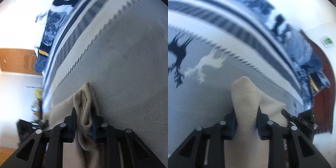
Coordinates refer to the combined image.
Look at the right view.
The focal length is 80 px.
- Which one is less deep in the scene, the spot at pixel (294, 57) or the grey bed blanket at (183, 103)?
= grey bed blanket at (183, 103)
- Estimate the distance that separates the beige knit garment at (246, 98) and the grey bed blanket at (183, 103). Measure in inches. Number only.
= 4.0
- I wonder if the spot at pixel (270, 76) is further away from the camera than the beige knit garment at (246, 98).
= yes
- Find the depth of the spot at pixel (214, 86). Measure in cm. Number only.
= 13.6
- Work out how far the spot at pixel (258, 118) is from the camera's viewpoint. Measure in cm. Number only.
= 9.2
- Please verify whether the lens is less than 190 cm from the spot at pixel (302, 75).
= yes
